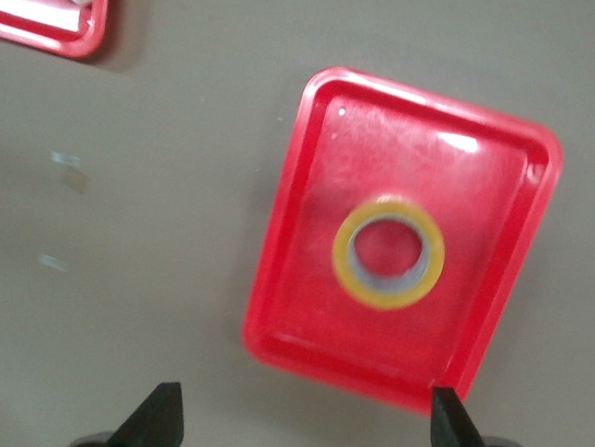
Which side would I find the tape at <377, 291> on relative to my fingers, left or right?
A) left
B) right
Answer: B
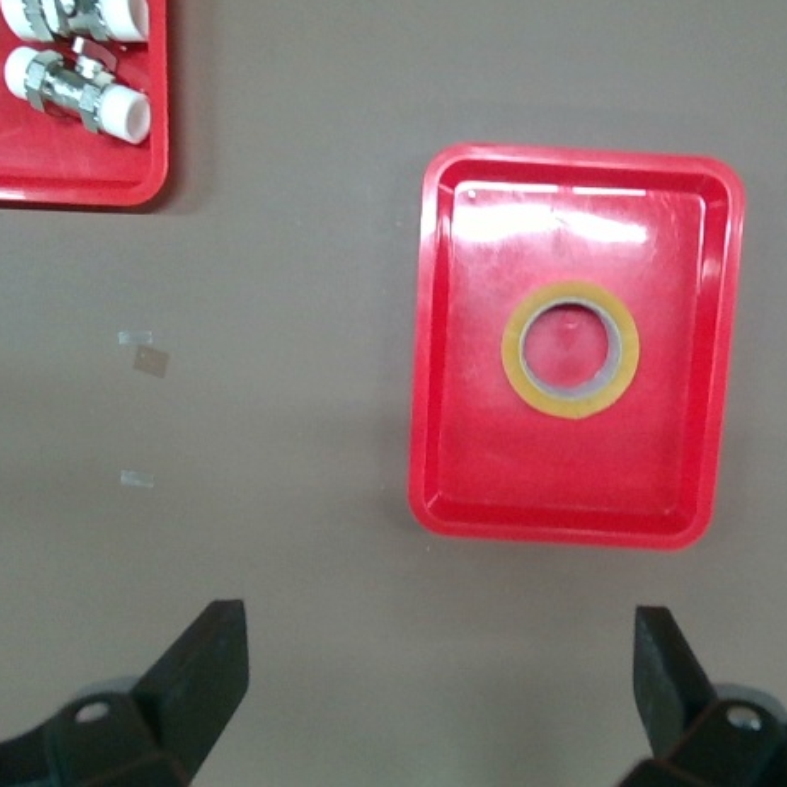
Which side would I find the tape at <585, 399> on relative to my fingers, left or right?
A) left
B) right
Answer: B
